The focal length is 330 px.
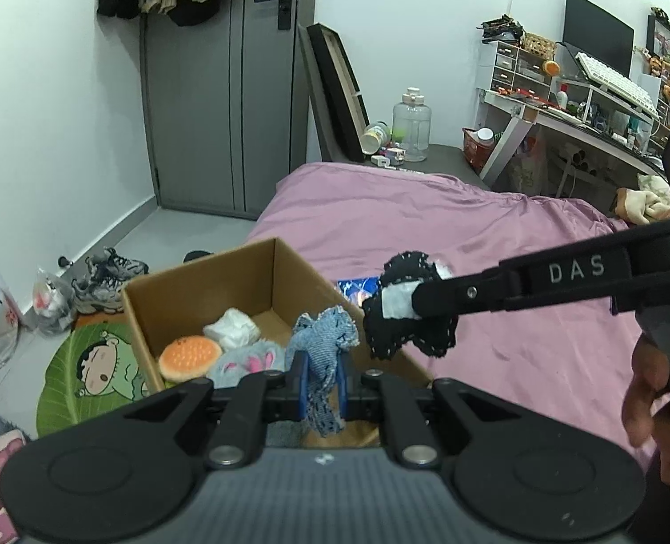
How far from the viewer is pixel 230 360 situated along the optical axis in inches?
9.48

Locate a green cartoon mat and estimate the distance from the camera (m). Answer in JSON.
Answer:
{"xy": [92, 375], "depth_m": 0.726}

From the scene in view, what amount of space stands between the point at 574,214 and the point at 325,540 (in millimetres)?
862

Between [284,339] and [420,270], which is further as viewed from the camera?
[284,339]

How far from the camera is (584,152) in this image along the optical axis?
0.893 meters

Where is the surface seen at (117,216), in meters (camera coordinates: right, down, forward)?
(-0.967, -0.255, 1.235)

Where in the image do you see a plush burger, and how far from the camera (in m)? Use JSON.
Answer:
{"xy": [189, 357], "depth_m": 0.252}

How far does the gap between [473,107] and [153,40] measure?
53.57 inches

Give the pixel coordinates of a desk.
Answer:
(608, 145)

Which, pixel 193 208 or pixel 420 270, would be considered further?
pixel 193 208

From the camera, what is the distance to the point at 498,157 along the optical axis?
31.60 inches

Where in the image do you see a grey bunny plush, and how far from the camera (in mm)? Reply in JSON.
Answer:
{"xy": [247, 361], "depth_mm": 244}

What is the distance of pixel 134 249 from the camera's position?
1229 millimetres

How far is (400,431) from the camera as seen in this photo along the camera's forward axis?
66mm

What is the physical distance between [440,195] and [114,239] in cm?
132.1

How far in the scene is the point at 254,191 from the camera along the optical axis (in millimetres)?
1408

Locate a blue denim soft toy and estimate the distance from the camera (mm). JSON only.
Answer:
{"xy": [327, 339], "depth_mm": 143}

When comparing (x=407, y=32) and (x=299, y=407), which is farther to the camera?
(x=407, y=32)

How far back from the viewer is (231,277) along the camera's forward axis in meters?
0.303

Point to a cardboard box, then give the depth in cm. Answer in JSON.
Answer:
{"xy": [256, 268], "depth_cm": 31.9}

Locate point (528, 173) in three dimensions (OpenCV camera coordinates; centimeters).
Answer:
(66.9, -34.2, 96.5)

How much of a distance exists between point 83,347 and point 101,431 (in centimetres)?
105.5

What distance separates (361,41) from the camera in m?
0.980
